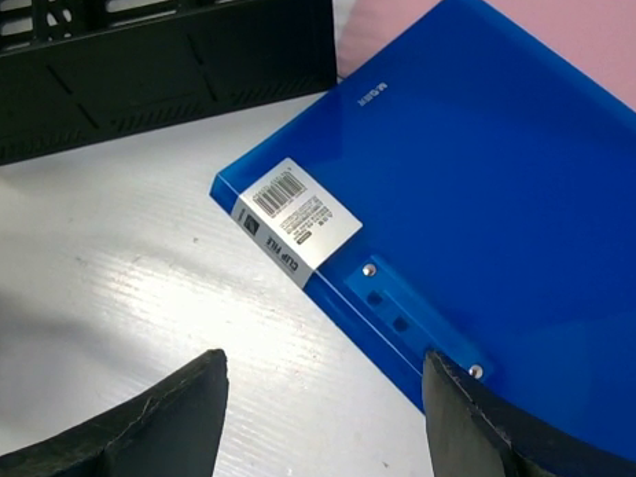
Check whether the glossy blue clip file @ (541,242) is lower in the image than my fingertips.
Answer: No.
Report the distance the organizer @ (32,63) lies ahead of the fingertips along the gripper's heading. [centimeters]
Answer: About 21.0 cm along the axis.
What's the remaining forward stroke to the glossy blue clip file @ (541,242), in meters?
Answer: Around 0.162 m to go.
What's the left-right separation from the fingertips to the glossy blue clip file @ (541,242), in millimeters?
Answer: About 130 mm to the right, I think.
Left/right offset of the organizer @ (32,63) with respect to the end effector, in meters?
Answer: It comes to 0.170 m to the left.
